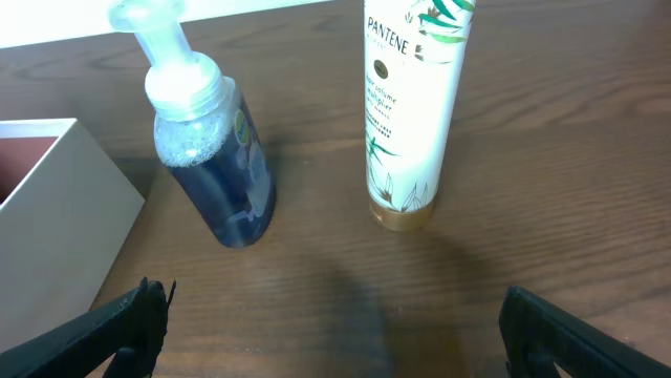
For pixel 555,266 and pixel 524,55, whose distance to the camera is larger? Use a full sentence. -> Between pixel 555,266 and pixel 524,55, the object deeper in the scene is pixel 524,55.
For pixel 356,166 and pixel 251,101, whose distance to the camera is larger? Use a full sentence. -> Between pixel 356,166 and pixel 251,101, the object deeper in the scene is pixel 251,101.
For pixel 417,318 and pixel 301,19, whose distance to the camera is larger? Use a full sentence. -> Between pixel 417,318 and pixel 301,19, the object deeper in the scene is pixel 301,19.
